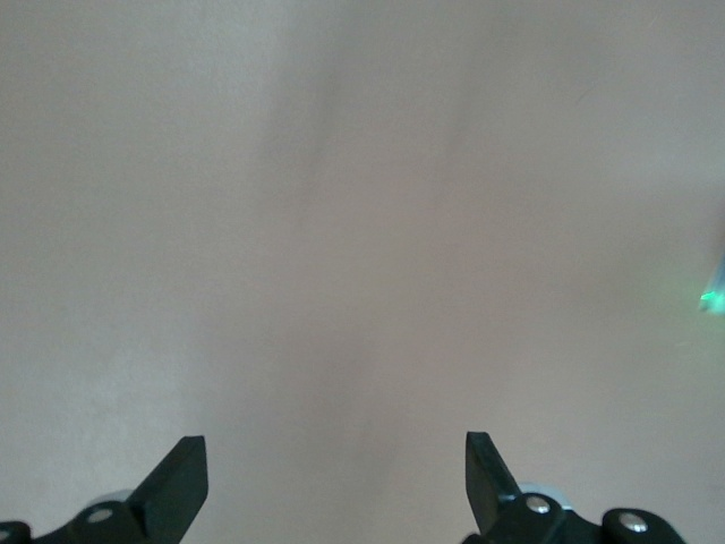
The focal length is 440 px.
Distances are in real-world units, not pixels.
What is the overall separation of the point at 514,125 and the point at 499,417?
0.254 meters

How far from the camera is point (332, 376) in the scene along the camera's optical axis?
1.137 ft

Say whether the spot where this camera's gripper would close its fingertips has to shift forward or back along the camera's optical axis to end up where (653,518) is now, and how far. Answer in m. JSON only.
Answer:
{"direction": "back", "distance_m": 0.069}

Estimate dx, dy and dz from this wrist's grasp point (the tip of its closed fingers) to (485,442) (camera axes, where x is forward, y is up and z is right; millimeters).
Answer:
(-25, 9, 48)

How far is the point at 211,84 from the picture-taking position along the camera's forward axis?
0.284 metres

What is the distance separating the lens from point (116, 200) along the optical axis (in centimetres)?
28.2

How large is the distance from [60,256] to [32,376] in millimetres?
84

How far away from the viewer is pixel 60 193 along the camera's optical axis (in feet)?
0.895

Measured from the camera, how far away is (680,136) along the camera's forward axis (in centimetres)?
39.3

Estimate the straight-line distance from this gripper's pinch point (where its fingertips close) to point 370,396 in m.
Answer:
0.199

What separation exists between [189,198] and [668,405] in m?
0.502

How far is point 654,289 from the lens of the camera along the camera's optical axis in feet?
1.378

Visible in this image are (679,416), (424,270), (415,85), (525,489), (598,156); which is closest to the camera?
(415,85)

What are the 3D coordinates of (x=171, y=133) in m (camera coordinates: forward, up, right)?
(0.283, 0.093, -0.126)

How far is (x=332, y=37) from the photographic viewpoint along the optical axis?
0.978ft

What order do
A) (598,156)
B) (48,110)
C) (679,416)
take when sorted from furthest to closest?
(679,416)
(598,156)
(48,110)

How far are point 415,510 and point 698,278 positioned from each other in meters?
0.357

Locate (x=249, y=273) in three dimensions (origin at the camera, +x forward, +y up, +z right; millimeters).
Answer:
(314, 2, -83)

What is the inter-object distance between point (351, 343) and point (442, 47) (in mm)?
232

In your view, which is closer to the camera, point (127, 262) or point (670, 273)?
point (127, 262)

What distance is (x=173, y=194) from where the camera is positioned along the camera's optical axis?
29.1 centimetres

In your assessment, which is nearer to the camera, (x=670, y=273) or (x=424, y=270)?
(x=424, y=270)

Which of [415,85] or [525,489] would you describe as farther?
[525,489]

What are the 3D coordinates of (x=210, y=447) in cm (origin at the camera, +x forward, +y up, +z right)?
(33.1, -12.9, -11.8)

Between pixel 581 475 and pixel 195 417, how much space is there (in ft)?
1.240

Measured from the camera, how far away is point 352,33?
301mm

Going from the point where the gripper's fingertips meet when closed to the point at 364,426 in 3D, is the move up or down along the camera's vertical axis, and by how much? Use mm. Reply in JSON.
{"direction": "down", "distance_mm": 62}
